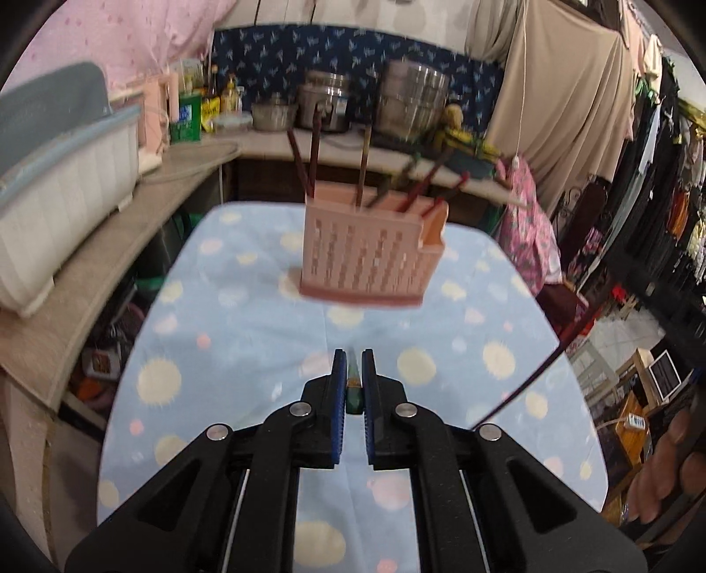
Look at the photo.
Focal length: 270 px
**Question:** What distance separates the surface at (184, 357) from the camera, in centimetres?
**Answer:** 27.1

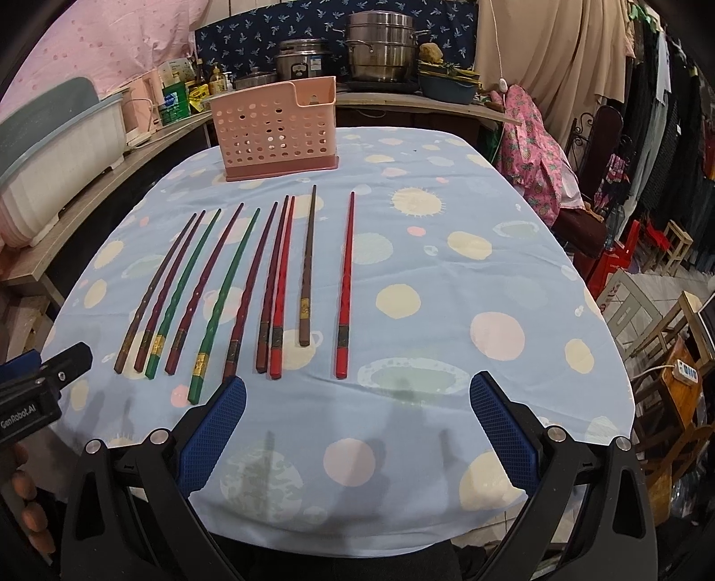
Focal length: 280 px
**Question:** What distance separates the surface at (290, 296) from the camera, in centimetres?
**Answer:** 22.4

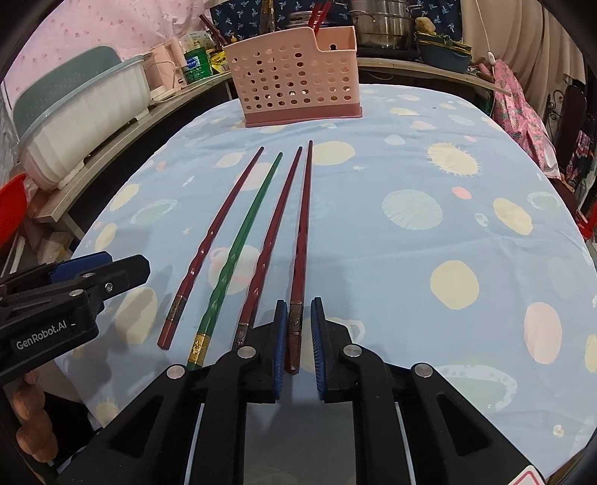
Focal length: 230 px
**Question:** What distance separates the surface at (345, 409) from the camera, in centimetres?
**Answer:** 9.2

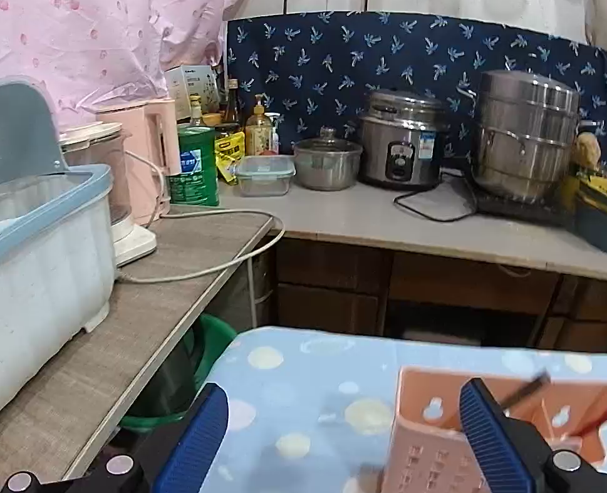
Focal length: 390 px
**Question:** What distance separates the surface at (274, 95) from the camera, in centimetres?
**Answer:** 127.8

